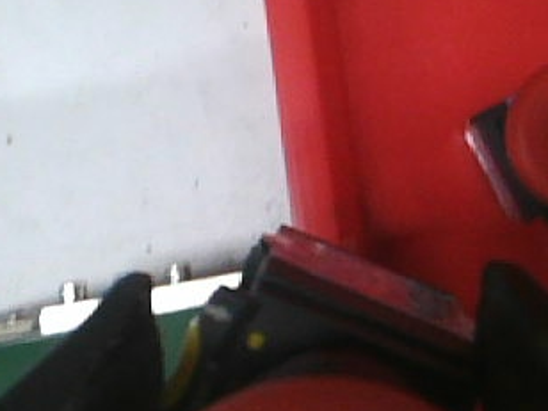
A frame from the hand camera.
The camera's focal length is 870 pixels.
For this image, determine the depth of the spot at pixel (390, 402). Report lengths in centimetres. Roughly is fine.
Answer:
9 cm
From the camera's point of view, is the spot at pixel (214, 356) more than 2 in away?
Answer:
yes
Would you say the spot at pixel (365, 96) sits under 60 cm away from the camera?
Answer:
yes
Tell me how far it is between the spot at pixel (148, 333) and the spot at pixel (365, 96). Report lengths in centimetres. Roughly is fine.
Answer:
20 cm
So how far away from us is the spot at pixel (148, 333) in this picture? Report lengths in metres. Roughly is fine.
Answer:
0.11 m
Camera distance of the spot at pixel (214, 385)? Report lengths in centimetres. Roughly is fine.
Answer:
9 cm
